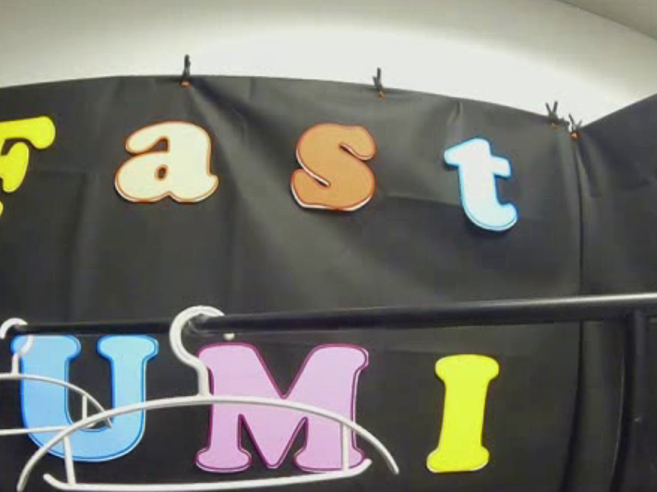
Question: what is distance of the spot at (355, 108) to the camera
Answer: About 127.1 cm.

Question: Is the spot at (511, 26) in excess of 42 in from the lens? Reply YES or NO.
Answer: YES.

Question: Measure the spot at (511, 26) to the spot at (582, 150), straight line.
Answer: About 80.7 cm.

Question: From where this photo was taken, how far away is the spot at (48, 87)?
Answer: About 106.5 cm.

